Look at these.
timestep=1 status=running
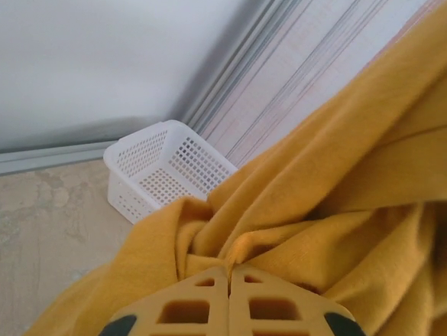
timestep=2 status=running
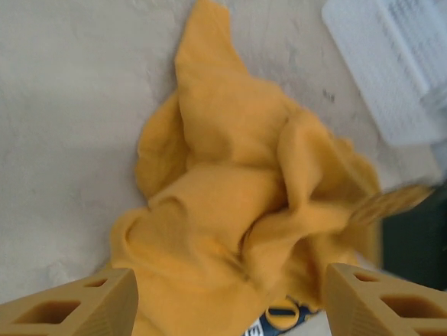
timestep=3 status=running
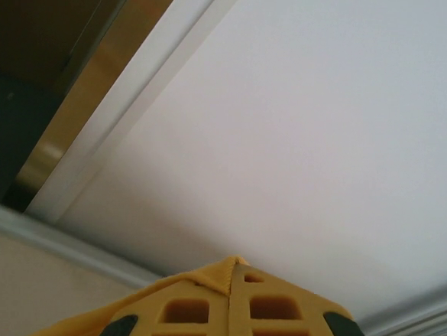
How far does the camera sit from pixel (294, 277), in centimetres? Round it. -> Its depth is about 78 cm.
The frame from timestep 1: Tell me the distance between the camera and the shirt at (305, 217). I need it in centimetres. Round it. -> Depth: 10 cm.
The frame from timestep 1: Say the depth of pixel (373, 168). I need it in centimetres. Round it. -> 9 cm or so.
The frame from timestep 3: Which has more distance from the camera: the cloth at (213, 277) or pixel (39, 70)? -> Pixel (39, 70) is further away.
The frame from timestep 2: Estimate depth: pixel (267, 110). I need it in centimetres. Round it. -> I'd say 25 cm.
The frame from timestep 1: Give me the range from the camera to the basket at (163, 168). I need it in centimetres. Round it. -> The basket at (163, 168) sits about 68 cm away.
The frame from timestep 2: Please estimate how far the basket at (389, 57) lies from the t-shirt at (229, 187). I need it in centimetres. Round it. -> About 40 cm, straight-line.
